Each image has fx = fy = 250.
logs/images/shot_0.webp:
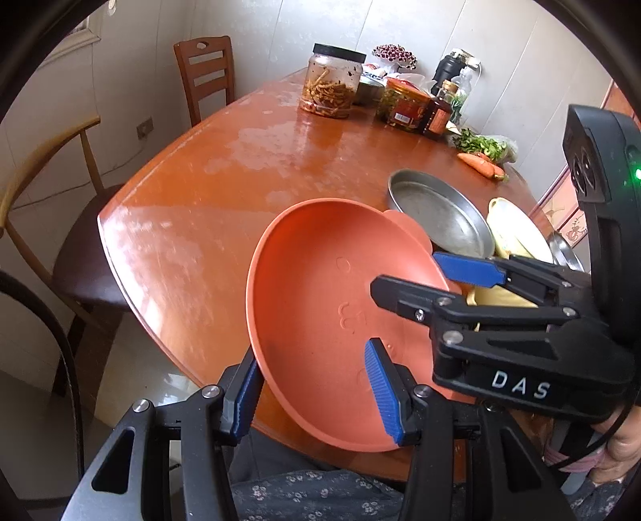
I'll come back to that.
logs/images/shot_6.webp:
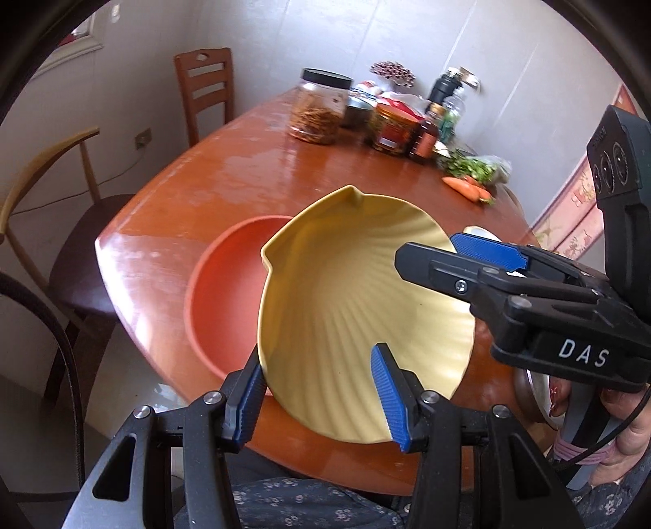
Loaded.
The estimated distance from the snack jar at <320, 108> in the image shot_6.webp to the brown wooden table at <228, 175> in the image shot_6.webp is 20.8 cm.
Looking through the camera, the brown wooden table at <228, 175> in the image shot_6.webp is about 29.2 cm away.
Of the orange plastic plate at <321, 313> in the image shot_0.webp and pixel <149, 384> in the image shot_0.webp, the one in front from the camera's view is the orange plastic plate at <321, 313> in the image shot_0.webp.
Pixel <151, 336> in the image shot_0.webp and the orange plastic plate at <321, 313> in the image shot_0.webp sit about 10.8 cm from each other.
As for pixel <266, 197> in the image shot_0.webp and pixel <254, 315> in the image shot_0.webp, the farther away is pixel <266, 197> in the image shot_0.webp.
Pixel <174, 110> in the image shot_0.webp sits 92.0 cm from the camera.
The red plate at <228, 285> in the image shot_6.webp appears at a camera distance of 18.7 cm.
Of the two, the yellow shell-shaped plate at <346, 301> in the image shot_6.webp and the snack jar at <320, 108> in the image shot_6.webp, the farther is the snack jar.
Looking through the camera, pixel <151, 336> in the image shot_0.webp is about 12.4 cm away.
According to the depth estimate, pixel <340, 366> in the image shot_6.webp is 13.1 cm from the camera.
